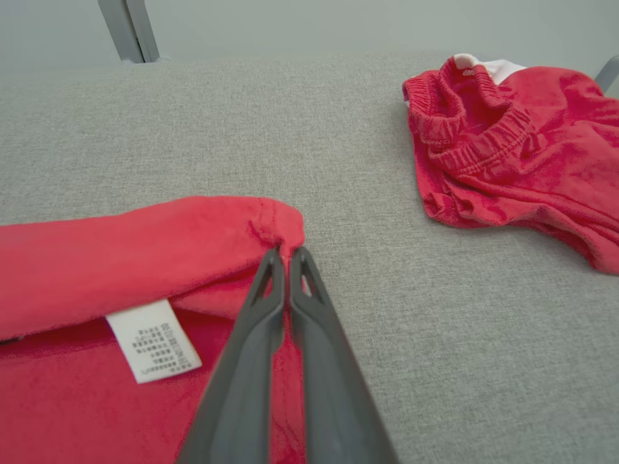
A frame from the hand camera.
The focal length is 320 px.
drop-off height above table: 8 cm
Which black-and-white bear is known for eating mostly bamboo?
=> The giant panda is known for eating mostly bamboo.
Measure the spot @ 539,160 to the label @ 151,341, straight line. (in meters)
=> 0.217
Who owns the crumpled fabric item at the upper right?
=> I can't tell from the photo who owns it.
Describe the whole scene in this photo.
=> Two pieces of red fabric lie on a flat grey surface, one at the left and a crumpled one at the upper right. A gripper reaches in from the bottom with its tips at the edge of the left piece, which has a white printed tag showing.
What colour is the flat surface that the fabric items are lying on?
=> The surface is grey.
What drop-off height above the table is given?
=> The given drop-off height is 8 cm.
